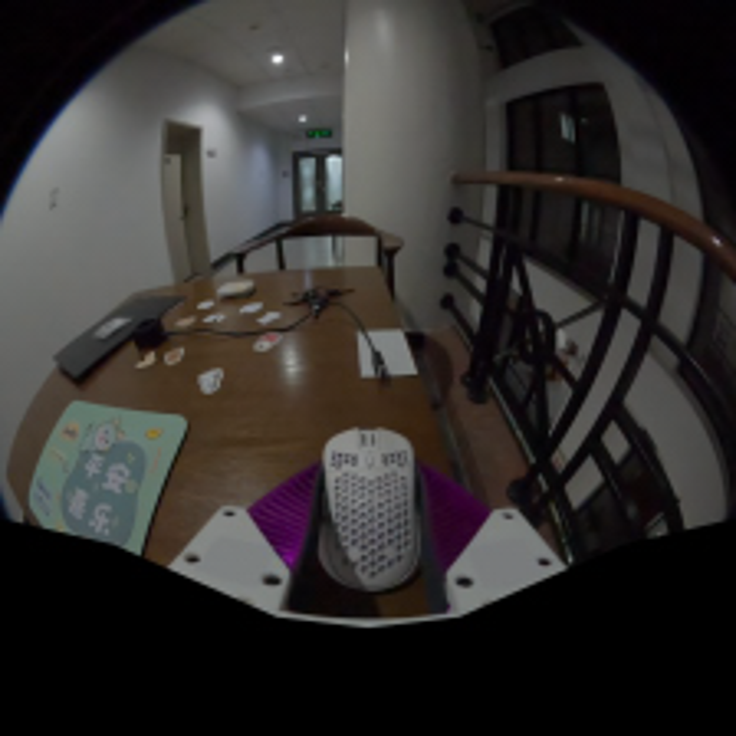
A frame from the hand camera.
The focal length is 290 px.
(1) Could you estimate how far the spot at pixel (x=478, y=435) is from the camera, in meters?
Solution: 1.040 m.
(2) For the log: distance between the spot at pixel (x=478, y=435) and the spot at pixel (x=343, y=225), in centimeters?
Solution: 105.9 cm.
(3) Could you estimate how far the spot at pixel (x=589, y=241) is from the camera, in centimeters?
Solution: 272.9 cm.
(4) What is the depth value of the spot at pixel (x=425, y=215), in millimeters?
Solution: 1264 mm.
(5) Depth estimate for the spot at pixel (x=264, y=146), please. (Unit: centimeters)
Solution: 419.5 cm.
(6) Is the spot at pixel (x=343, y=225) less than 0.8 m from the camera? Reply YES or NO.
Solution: NO.
